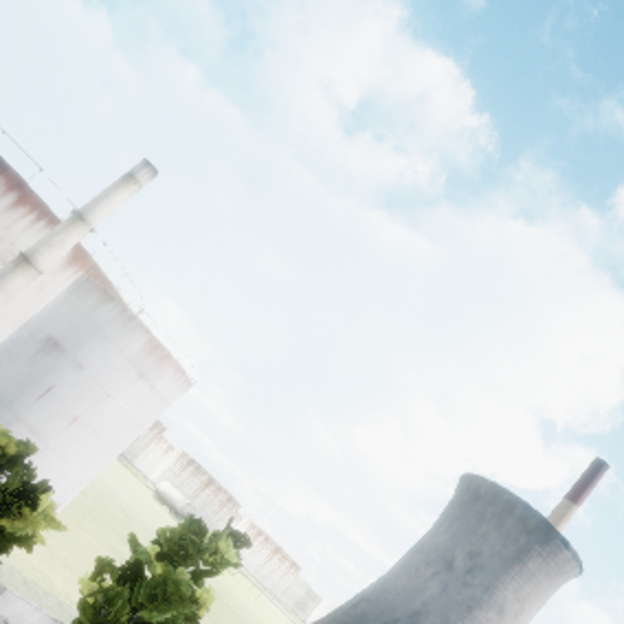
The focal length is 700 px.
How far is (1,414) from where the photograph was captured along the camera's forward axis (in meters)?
53.9

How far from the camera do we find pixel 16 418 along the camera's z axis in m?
53.9

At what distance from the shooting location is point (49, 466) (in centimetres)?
5479

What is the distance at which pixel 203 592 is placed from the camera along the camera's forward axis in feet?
90.4

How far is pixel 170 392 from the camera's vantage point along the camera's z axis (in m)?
60.2

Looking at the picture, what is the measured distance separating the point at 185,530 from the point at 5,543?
632 centimetres

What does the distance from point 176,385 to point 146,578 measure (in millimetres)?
33445

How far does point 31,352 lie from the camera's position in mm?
56115

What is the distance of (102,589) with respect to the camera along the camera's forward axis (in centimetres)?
2508

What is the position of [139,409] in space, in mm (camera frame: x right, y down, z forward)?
(-13908, 8423, 58453)

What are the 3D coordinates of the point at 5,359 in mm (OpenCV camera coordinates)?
(-23384, 4110, 56397)

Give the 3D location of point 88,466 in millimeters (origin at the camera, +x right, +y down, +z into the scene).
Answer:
(-17771, 12887, 57372)

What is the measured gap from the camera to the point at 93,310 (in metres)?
57.5

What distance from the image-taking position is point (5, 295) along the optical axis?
50.9 m
